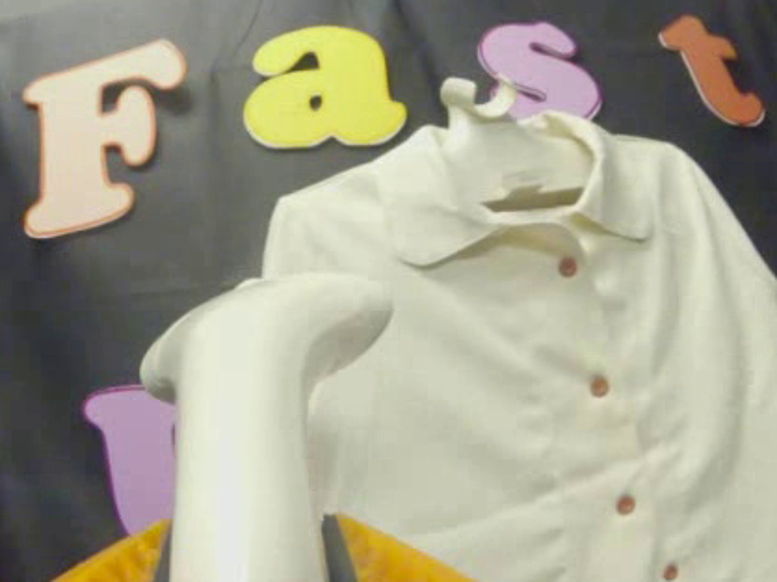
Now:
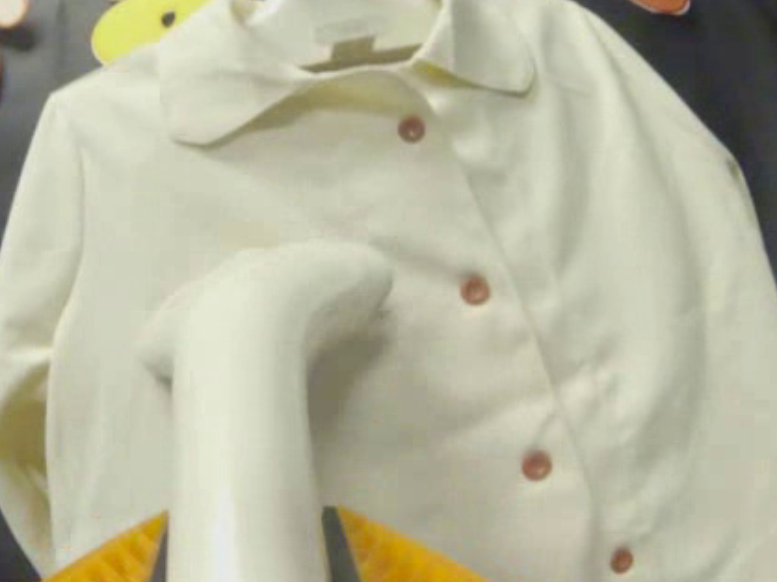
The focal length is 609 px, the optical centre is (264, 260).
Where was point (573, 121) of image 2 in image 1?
[675, 262]
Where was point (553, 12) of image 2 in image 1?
[667, 162]
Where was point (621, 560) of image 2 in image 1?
[671, 577]
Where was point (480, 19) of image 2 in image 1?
[619, 175]
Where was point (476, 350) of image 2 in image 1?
[596, 427]
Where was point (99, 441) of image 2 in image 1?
[340, 482]
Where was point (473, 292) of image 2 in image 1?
[597, 388]
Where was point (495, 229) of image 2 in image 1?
[616, 344]
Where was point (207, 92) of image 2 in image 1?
[424, 223]
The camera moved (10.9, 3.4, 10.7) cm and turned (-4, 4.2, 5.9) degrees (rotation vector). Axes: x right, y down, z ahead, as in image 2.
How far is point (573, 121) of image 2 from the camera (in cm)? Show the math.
Same point in image 1: (675, 262)
Lens distortion: too large to triangulate
Estimated depth ≈ 32.0 cm
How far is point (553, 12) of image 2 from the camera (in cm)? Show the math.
Same point in image 1: (667, 162)
Lens distortion: too large to triangulate
Estimated depth ≈ 37.4 cm
